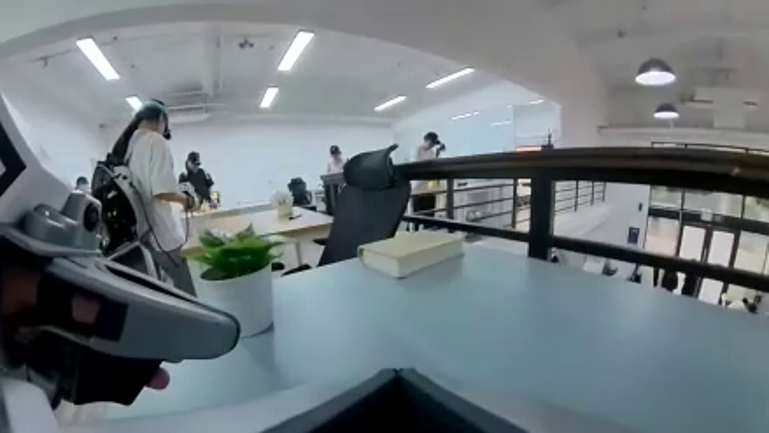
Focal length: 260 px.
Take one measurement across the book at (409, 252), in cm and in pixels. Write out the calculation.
Physical size ~ 23.6 cm
Edges: (367, 266), (461, 236)
Size in the image = sqrt((461 - 367)**2 + (266 - 236)**2) = 99 px
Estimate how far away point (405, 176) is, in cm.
103.8
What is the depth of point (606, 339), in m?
0.284
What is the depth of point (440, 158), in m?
0.891
